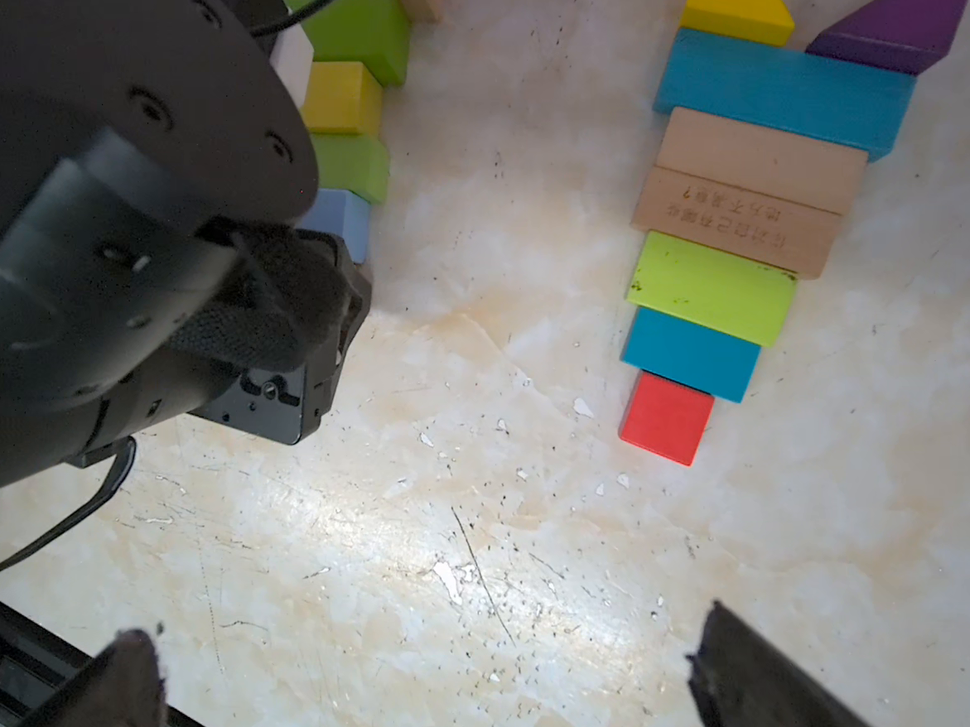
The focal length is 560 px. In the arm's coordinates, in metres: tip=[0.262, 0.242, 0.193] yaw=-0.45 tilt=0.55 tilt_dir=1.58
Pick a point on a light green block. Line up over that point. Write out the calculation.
Light green block: at (705, 286)
Going straight down, the gripper lands at: (531, 465)
Gap right in the image ≈ 0.073 m
Gap up in the image ≈ 0.076 m
Image right, in the arm's axes = (cos(yaw), sin(yaw)) = (cos(-0.45), sin(-0.45)) = (0.900, -0.435)
Image up, in the arm's axes = (-sin(yaw), cos(yaw)) = (0.435, 0.900)
Move = gap right × image right + gap up × image up = 0.073 × (0.900, -0.435) + 0.076 × (0.435, 0.900) = (0.099, 0.037) m
Target = tip + move = (0.262, 0.242) + (0.099, 0.037) = (0.361, 0.279) m
Length of the move = √(0.099² + 0.037²) = 0.106 m
Lined up to begin with (within 0.02 m)? 0.106 ≥ 0.02, so no
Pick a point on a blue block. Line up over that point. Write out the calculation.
Blue block: at (749, 82)
Going straight down, the gripper lands at: (531, 465)
Gap right in the image ≈ 0.090 m
Gap up in the image ≈ 0.154 m
Image right, in the arm's axes = (cos(yaw), sin(yaw)) = (cos(-0.45), sin(-0.45)) = (0.900, -0.435)
Image up, in the arm's axes = (-sin(yaw), cos(yaw)) = (0.435, 0.900)
Move = gap right × image right + gap up × image up = 0.090 × (0.900, -0.435) + 0.154 × (0.435, 0.900) = (0.148, 0.099) m
Target = tip + move = (0.262, 0.242) + (0.148, 0.099) = (0.410, 0.341) m
Length of the move = √(0.148² + 0.099²) = 0.178 m
Lined up to begin with (within 0.02 m)? 0.178 ≥ 0.02, so no
